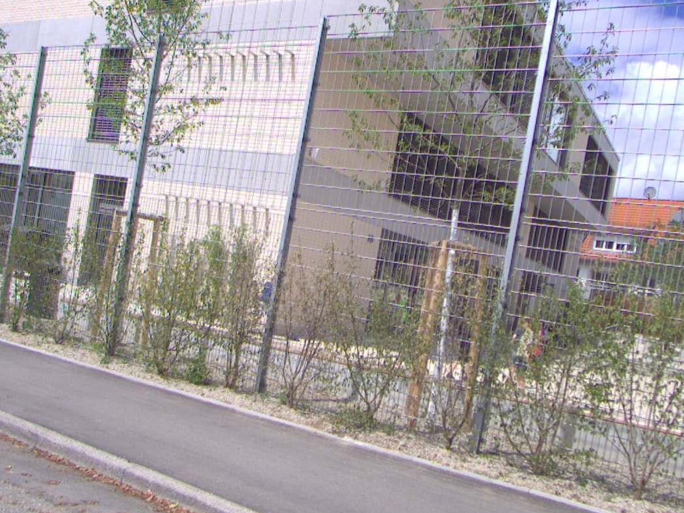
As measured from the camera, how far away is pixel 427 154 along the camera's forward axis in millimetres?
6426

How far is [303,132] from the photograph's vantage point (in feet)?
23.2

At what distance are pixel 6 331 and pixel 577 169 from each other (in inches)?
310

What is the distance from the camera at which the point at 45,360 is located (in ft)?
25.5

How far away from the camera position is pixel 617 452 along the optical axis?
20.4ft

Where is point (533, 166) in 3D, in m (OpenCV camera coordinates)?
(1.71, -0.77, 5.81)

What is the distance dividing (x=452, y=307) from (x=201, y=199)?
1172cm

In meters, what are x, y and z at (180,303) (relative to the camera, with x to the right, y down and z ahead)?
(-1.90, 0.53, 7.50)

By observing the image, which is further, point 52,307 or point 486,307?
point 52,307

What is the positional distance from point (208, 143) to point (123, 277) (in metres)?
8.84

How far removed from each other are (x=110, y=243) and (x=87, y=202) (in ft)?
36.2

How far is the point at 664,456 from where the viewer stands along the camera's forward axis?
475cm

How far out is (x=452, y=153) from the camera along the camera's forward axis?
21.4 feet

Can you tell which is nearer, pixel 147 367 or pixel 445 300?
pixel 445 300

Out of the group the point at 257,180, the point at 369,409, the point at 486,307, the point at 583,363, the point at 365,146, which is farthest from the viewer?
the point at 257,180

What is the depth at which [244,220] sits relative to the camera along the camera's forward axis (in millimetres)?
15670

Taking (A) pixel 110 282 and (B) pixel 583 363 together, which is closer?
(B) pixel 583 363

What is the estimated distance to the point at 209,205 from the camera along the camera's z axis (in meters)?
16.3

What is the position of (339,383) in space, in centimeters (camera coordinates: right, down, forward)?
(-3, 123, 641)

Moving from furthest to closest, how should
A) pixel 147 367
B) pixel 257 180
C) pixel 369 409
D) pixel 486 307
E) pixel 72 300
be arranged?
pixel 257 180
pixel 72 300
pixel 147 367
pixel 369 409
pixel 486 307

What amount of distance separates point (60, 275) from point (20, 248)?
2.94 feet

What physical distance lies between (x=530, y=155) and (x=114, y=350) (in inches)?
217

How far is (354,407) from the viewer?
742 cm
